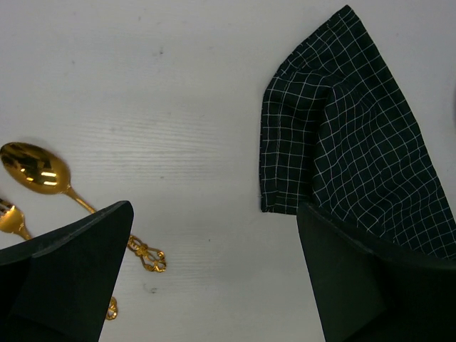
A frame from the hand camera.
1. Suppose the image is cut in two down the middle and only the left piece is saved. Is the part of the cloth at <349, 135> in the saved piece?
no
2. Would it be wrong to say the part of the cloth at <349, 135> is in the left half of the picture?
yes
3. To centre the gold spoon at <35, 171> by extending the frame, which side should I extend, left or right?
left
